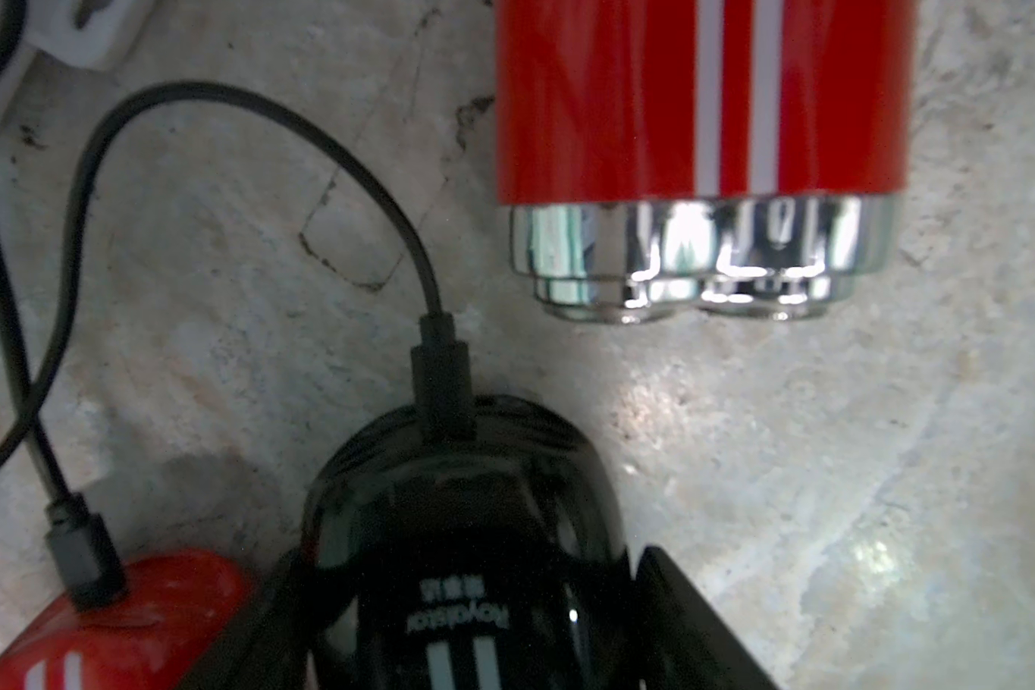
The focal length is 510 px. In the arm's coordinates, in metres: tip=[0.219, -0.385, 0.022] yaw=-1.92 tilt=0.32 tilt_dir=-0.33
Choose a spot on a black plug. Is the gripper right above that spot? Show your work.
Black plug: at (81, 546)
Going straight down, the gripper lands at: (474, 521)
Gap right in the image ≈ -0.070 m
Gap up in the image ≈ 0.005 m (measured parallel to the ground, though from here the point appears below the landing spot)
Image right, in the arm's axes = (cos(yaw), sin(yaw)) = (cos(-1.92), sin(-1.92)) = (-0.342, -0.940)
Image up, in the arm's axes = (-sin(yaw), cos(yaw)) = (0.940, -0.342)
Move = gap right * image right + gap up * image up = -0.070 * (-0.342, -0.940) + 0.005 * (0.940, -0.342) = (0.029, 0.064) m
Target = tip + move = (0.219, -0.385) + (0.029, 0.064) = (0.248, -0.321) m
Distance to move = sqrt(0.029^2 + 0.064^2) = 0.070 m
Lined up (within 0.02 m)? 0.070 >= 0.02, so no
